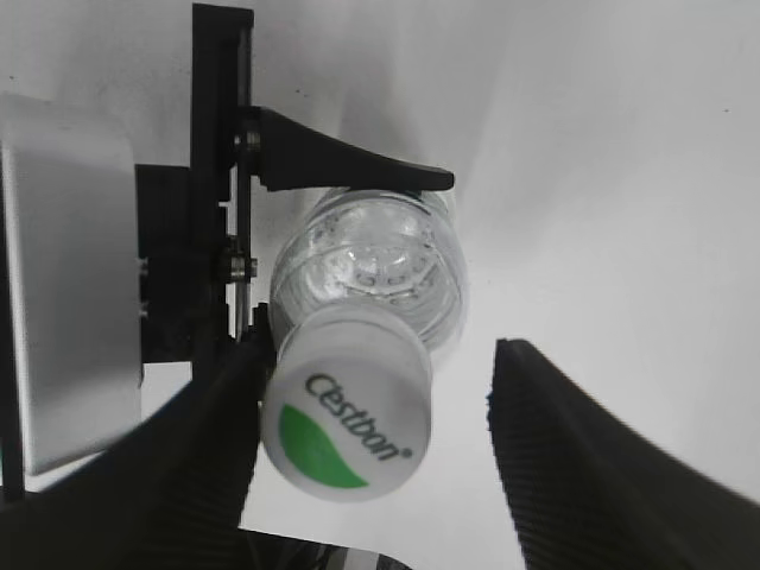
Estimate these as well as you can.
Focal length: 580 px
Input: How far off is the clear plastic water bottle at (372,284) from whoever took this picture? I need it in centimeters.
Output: 16.0
